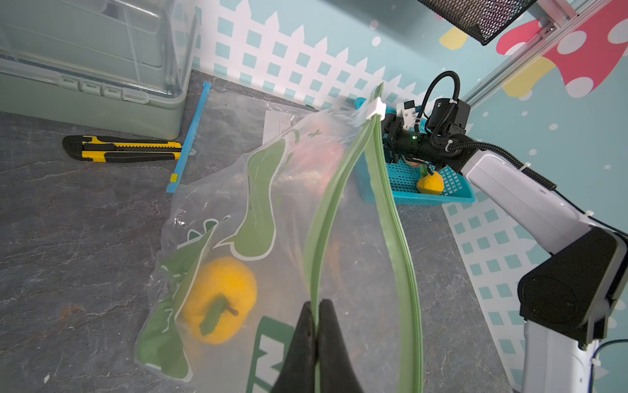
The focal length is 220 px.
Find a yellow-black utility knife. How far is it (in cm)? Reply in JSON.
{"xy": [99, 149], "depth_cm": 32.1}
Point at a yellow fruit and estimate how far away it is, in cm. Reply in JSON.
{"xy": [430, 184], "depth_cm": 63.2}
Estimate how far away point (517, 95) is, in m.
0.622
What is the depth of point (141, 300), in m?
0.285
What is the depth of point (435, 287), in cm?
53.4
